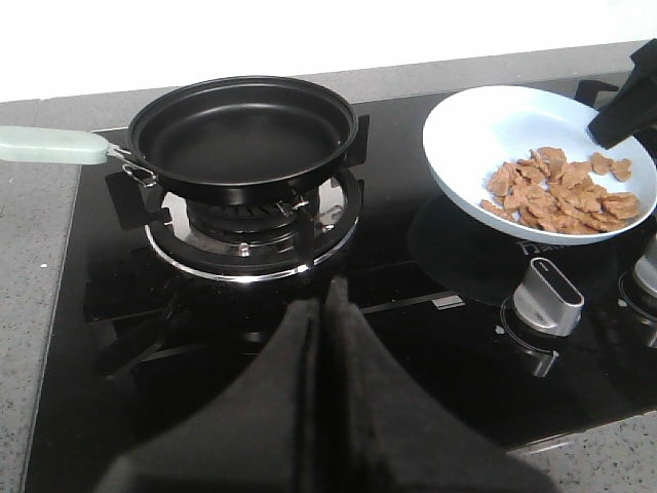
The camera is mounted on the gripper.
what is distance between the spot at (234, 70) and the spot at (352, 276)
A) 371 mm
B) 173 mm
A) 371 mm
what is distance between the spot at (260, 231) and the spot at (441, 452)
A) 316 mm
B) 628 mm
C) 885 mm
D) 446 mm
A) 316 mm
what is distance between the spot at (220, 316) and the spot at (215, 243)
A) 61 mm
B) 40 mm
A) 61 mm
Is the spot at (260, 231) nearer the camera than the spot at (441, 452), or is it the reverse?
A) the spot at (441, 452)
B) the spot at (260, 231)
A) the spot at (441, 452)
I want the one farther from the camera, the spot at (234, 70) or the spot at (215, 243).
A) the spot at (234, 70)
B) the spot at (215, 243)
A) the spot at (234, 70)
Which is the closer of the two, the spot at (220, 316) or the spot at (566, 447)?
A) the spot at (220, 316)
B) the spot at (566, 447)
B) the spot at (566, 447)
